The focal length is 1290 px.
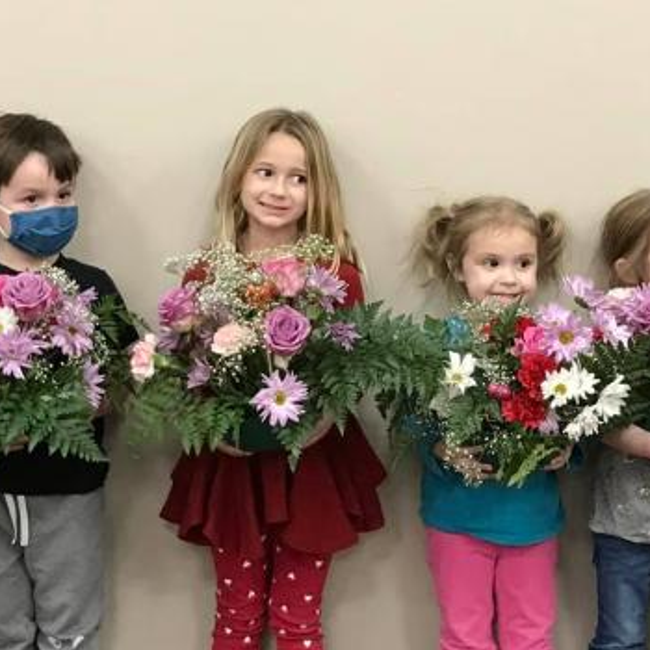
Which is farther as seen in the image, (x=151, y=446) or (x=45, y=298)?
(x=151, y=446)

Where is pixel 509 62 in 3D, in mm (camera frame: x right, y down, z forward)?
(436, -620, 3013)

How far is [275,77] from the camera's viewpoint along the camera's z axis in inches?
120

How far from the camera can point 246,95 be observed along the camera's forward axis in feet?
10.0

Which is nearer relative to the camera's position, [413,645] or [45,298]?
[45,298]

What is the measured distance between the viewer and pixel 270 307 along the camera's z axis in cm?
268

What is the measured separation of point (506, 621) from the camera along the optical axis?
9.77 ft

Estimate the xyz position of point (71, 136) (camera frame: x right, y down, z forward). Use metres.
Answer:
(-0.60, -0.45, 3.09)

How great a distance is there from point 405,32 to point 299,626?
4.61ft

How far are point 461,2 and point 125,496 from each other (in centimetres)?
143

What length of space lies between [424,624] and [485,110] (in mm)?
1262

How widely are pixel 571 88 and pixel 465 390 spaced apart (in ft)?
2.68

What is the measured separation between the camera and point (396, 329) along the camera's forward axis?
2.75 meters

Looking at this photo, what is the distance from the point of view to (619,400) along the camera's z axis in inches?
105

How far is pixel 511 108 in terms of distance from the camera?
3.03 m

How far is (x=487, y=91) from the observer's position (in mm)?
3025

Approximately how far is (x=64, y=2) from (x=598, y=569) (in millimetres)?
1831

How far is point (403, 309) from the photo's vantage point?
3.10 meters

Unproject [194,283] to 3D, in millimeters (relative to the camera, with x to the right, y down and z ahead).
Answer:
(-279, -90, 2789)

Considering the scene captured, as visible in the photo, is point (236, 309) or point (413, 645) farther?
point (413, 645)
